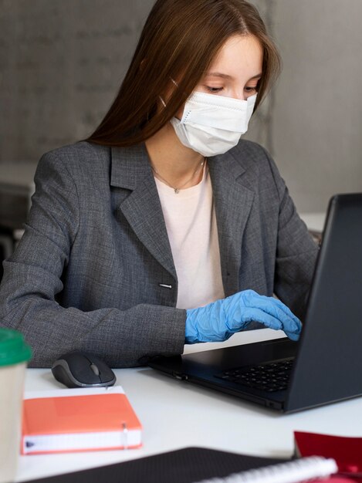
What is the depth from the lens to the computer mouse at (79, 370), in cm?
103.3
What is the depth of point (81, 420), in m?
0.834
